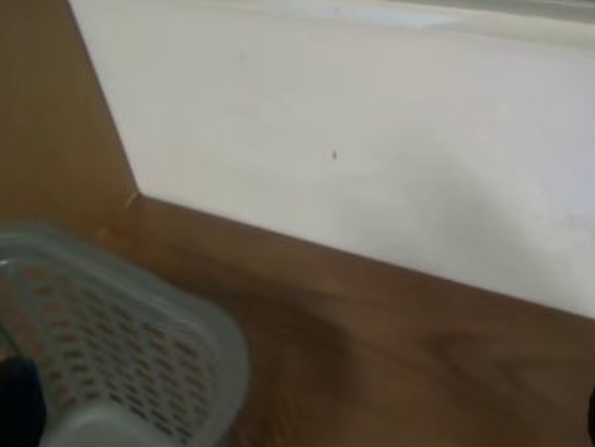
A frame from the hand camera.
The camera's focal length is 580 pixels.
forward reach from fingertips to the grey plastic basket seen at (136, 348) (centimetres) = 31.9
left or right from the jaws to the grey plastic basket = left
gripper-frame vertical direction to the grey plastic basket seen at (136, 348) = down
